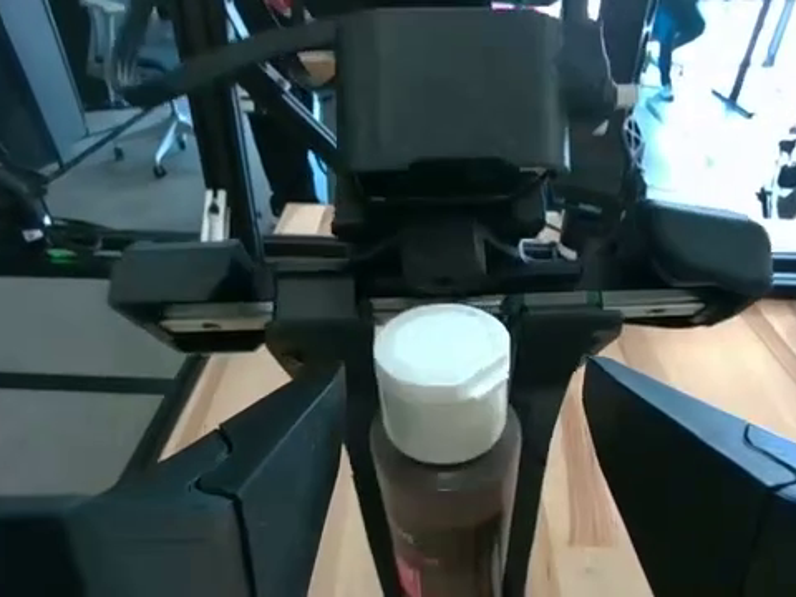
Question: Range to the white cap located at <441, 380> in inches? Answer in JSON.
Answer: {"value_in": 3.9}

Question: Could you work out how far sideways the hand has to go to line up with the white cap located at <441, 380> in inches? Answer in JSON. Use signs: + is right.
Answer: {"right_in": -0.3}

